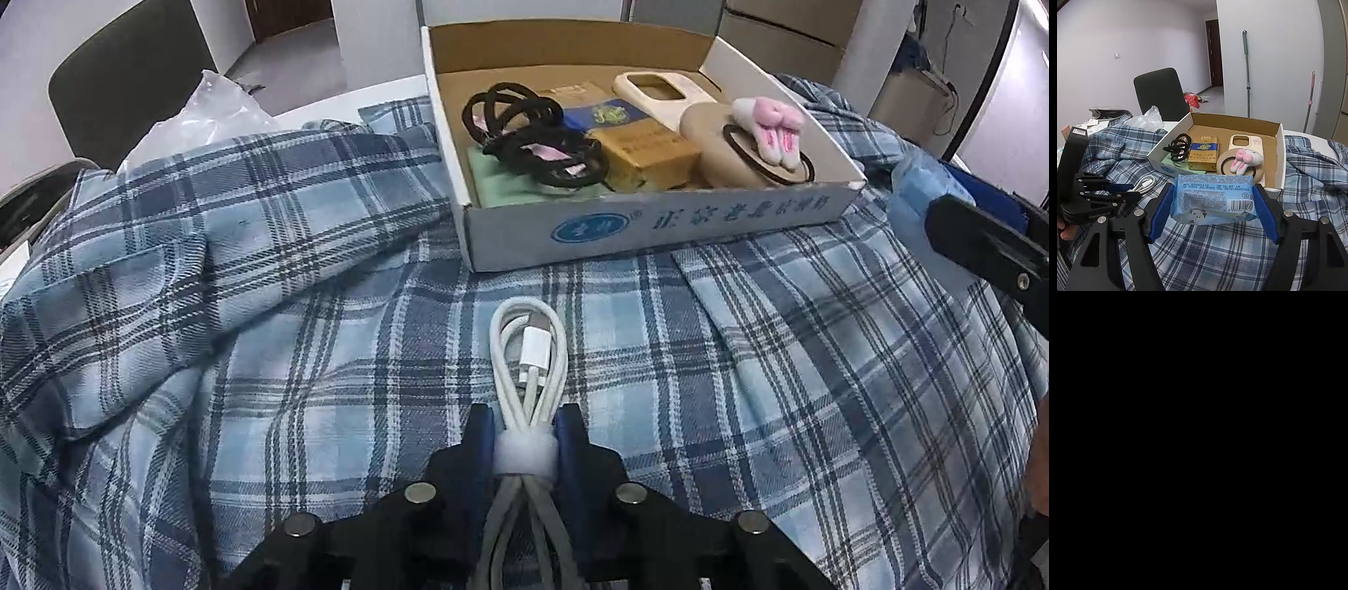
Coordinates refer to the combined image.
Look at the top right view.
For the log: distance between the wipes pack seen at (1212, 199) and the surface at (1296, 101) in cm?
130.6 cm.
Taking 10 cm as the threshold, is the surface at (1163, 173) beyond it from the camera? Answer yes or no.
Yes.
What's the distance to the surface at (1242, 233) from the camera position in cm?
15.2 cm.
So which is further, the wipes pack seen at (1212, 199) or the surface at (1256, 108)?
The surface at (1256, 108).
